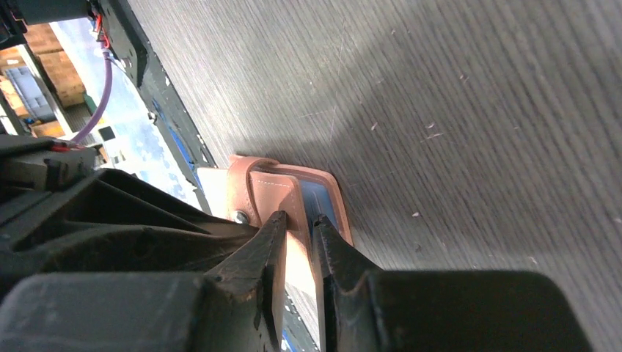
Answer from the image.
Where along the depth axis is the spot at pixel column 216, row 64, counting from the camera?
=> That's 7.2 inches.
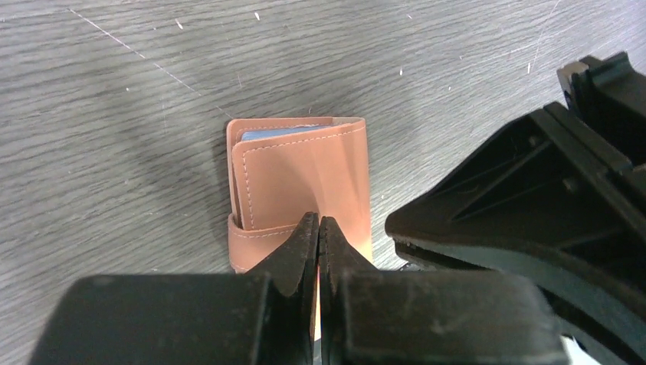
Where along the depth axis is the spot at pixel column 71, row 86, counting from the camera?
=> That's 4.6 inches.
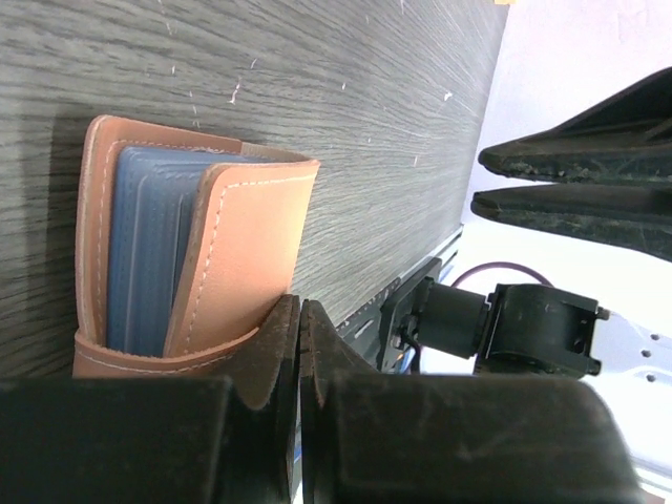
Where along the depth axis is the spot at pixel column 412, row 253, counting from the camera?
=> That's 16.4 inches.
